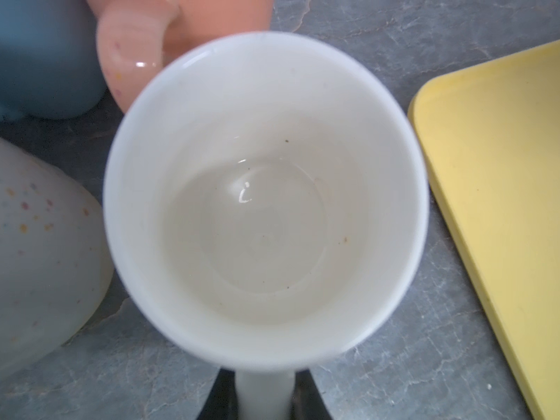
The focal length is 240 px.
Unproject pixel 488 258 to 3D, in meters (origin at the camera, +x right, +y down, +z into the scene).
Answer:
(0.143, 0.031, 0.172)

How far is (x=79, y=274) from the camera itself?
8.7cm

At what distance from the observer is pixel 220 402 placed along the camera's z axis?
5.9 cm

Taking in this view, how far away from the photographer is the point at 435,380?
15.2cm

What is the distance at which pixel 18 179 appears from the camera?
0.065 meters

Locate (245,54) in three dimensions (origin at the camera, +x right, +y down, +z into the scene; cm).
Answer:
(-0.9, -3.9, 6.2)

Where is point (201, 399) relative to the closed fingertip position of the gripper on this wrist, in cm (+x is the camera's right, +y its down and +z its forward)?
(-3.6, 4.5, 3.1)

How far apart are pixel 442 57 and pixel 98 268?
0.908 feet

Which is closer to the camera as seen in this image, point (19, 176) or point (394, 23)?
point (19, 176)

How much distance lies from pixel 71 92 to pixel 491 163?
0.278m

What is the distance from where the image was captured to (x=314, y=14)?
0.188 meters

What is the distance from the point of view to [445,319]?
0.527ft

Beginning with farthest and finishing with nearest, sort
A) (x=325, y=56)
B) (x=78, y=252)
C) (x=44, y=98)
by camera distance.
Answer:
(x=44, y=98)
(x=78, y=252)
(x=325, y=56)

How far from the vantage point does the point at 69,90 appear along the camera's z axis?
117 mm

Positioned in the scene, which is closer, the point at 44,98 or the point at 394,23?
the point at 44,98

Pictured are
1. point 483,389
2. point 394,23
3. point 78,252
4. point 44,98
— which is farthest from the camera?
point 394,23

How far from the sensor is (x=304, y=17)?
7.32 inches

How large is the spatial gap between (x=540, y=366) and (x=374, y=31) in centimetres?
25.0

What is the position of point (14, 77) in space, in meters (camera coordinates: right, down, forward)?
(-0.116, -0.054, 0.095)

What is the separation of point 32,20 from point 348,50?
0.607ft

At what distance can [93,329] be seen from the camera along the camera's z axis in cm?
12.1

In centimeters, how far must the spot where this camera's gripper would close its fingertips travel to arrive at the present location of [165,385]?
7.3

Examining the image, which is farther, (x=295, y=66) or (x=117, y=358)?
(x=117, y=358)

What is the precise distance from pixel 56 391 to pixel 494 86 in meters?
0.350

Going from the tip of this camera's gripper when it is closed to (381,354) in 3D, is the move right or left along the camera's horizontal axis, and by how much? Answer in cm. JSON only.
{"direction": "right", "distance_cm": 6.9}

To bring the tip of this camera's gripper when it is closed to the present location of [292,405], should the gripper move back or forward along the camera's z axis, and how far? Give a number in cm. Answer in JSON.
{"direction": "back", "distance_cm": 3.2}

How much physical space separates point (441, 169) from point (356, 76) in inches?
5.90
